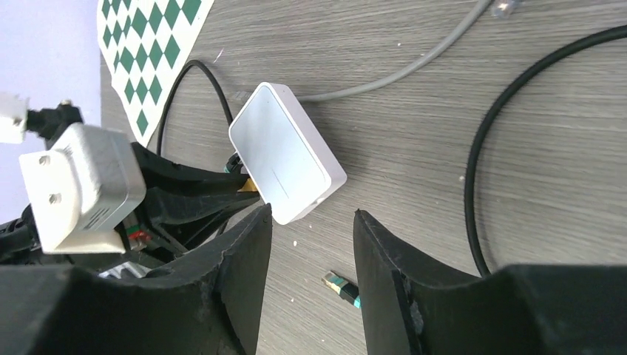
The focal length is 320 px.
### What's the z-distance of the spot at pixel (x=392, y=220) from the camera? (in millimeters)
Approximately 252 mm.

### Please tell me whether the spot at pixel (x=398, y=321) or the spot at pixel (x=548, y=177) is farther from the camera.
I'd go with the spot at pixel (x=548, y=177).

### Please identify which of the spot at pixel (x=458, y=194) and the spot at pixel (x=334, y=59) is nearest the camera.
Pretty sure it's the spot at pixel (x=458, y=194).

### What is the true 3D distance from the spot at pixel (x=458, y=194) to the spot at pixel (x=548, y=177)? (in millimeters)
Around 52 mm, point to point.

